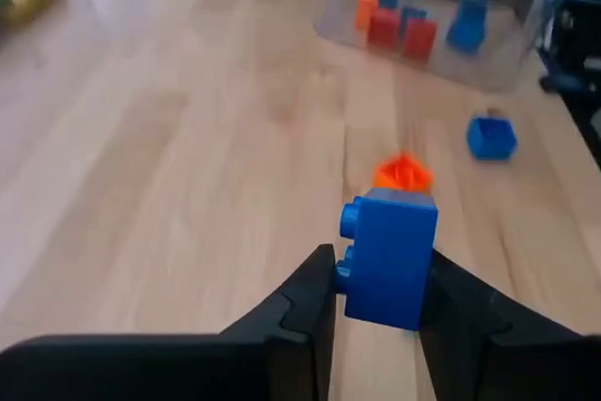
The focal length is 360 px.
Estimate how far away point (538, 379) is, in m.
0.05
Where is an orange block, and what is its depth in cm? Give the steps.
Location: (403, 174)
Opposite edges: (377, 168), (430, 174)
Size in pixels = √((430 − 377)² + (174 − 168)²) = 53 px
True size ≈ 3.9 cm
Distance from the camera = focal length × true size ÷ size in pixels = 360 × 3.9 ÷ 53 = 26.5 cm
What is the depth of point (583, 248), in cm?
26.9
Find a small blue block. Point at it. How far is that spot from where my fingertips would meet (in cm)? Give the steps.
Where the fingertips would meet: at (371, 267), depth ≈ 11.0 cm
Small blue block: at (492, 139), depth ≈ 30.0 cm
Ahead = object depth − fingertip depth = 30.0 − 11.0 = 19.0 cm
Right of the fingertips ≈ 11.9 cm
Down from the fingertips ≈ -7.3 cm
Straight-line distance = √(ahead² + right² + down²) = √(19.0² + 11.9² + (-7.3)²) = 23.6 cm
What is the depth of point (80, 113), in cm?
30.2
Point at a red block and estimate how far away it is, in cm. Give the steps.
Location: (420, 33)
Opposite edges: (404, 37), (433, 42)
Size in pixels = √((433 − 404)² + (42 − 37)²) = 29 px
True size ≈ 3.3 cm
Distance from the camera = focal length × true size ÷ size in pixels = 360 × 3.3 ÷ 29 = 41.0 cm
